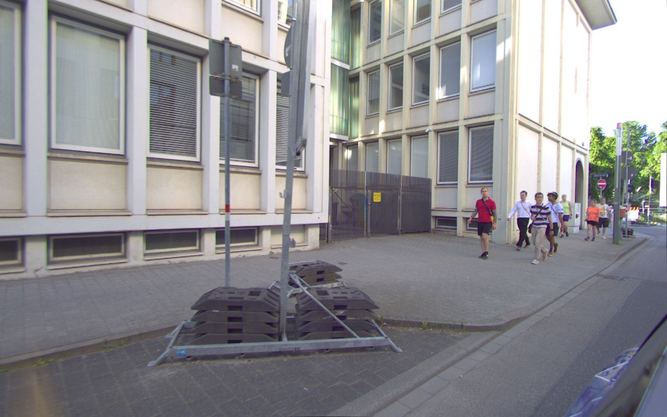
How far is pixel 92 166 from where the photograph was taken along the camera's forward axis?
18.1ft

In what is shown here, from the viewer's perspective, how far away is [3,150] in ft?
15.7

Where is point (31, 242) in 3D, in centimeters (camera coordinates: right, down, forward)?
(-429, 53, 497)

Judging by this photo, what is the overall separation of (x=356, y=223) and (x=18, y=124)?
8.00 m

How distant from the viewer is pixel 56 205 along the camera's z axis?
5.23 metres

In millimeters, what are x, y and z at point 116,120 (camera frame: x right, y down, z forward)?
(-3572, -1365, 5806)

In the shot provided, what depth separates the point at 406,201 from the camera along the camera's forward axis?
12.6 meters

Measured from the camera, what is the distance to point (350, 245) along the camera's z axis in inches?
369

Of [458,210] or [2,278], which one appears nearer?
[2,278]

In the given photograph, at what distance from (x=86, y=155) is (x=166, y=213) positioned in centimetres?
147

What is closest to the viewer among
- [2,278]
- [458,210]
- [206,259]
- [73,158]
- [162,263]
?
[2,278]

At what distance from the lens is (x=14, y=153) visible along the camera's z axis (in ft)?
16.1

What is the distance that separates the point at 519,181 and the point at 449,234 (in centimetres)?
298

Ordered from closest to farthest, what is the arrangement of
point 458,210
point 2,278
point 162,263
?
point 2,278 < point 162,263 < point 458,210

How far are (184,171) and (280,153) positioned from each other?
226 centimetres

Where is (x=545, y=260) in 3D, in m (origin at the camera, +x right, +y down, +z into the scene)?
(5.70, 1.42, 9.10)

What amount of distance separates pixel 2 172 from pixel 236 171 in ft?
11.7

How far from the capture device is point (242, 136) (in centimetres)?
810

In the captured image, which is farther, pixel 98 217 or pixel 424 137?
pixel 424 137

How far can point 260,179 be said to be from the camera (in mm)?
7631

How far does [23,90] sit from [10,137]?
69 centimetres

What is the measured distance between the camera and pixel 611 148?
127 feet

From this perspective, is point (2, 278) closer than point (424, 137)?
Yes
